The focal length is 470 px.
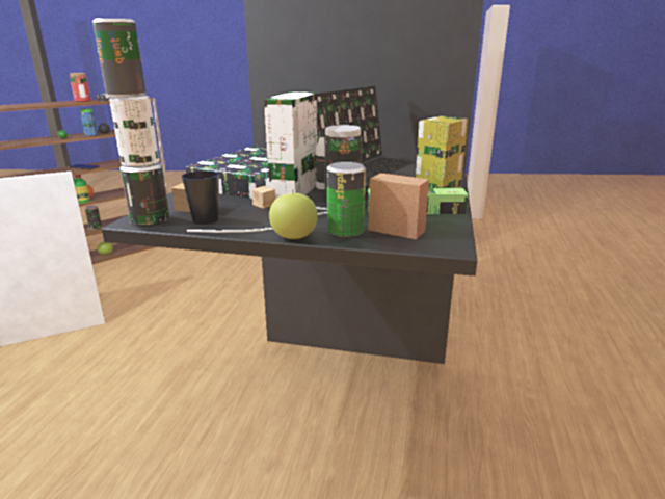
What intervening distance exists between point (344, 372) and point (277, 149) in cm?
100.3

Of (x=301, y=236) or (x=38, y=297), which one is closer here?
(x=301, y=236)

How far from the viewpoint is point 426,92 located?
1.417 metres

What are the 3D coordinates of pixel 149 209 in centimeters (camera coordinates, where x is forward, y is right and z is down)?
(88.4, -34.2, -7.5)

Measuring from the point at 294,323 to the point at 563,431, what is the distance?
3.222 feet

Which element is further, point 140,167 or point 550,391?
point 550,391

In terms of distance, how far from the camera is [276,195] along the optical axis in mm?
1022

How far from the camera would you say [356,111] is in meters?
1.295

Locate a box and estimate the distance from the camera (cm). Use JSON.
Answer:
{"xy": [398, 205], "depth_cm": 82.2}

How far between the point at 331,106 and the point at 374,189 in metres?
0.452

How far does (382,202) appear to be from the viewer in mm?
835

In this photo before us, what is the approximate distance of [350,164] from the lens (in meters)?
0.823

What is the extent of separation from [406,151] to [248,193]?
637 millimetres

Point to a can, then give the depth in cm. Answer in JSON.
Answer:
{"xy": [135, 131], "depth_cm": 83.4}

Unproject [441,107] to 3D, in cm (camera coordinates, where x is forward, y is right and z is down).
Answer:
(142.5, 32.7, -42.7)

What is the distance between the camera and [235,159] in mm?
1180

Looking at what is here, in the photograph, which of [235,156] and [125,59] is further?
[235,156]

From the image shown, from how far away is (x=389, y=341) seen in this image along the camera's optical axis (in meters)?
1.782

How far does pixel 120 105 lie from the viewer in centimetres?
81.5
